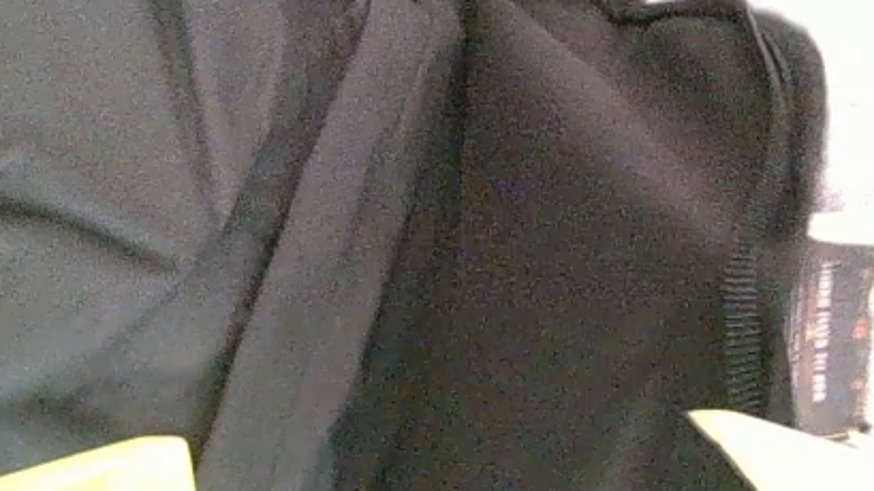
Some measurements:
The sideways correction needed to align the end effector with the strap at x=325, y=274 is 3.3 centimeters to the left.
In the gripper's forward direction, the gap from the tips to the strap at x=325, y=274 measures 14.6 centimeters.
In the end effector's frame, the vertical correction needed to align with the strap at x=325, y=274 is 7.6 centimeters down.
